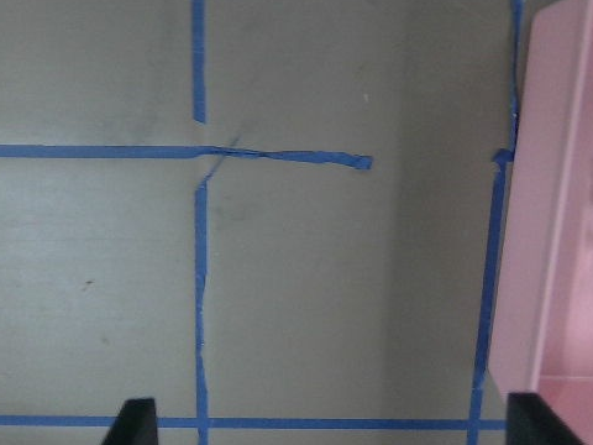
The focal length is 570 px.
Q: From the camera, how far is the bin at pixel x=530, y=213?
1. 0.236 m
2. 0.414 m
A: 2
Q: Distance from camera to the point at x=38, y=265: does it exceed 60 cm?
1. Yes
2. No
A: 2
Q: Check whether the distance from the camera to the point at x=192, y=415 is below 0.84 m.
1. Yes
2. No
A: 1
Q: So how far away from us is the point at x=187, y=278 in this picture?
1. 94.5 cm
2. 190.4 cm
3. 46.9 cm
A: 3
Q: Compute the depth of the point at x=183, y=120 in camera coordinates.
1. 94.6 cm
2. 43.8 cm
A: 2
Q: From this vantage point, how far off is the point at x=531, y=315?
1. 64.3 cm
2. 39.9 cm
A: 2
